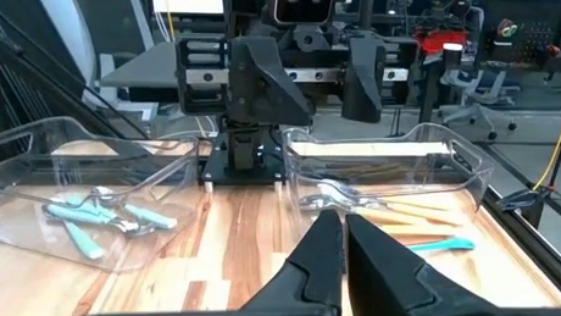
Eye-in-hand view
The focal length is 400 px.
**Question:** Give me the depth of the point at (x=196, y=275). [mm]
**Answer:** The depth is 449 mm.

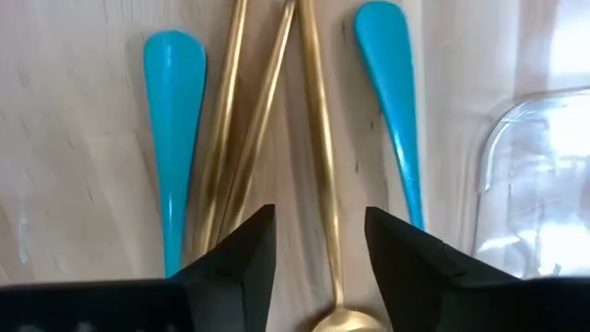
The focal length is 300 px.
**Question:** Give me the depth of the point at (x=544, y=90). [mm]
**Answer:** The depth is 138 mm.

